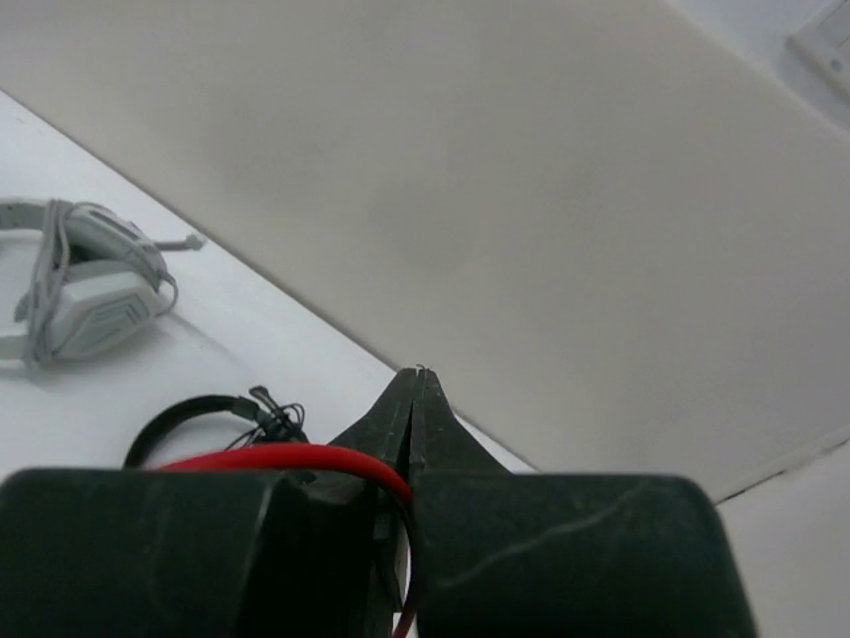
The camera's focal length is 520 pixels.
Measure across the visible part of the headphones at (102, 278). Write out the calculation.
True size ≈ 14.6 cm
Edges: (102, 206), (102, 351)
Size in the image = 351 − 206 = 145 px
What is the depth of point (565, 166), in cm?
49.0
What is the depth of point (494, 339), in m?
0.644
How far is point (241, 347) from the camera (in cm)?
62.0
